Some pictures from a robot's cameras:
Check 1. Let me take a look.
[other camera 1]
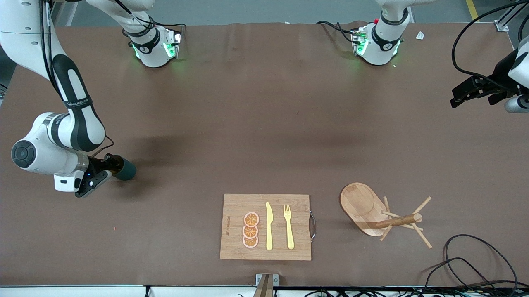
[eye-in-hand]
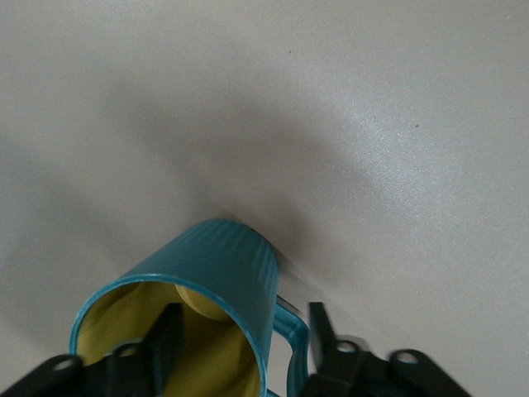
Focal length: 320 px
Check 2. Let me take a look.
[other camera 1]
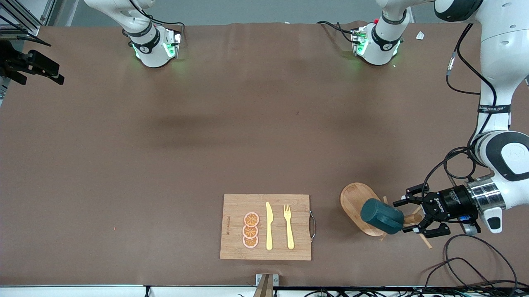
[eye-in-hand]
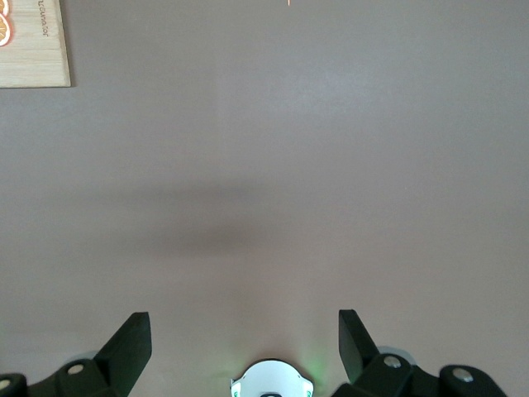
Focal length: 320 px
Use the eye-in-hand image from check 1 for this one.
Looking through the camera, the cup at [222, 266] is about 14.5cm away.
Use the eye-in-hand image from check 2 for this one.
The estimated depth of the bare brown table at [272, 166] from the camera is 63.3cm.
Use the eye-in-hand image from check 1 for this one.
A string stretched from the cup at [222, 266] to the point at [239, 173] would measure 7.2cm.
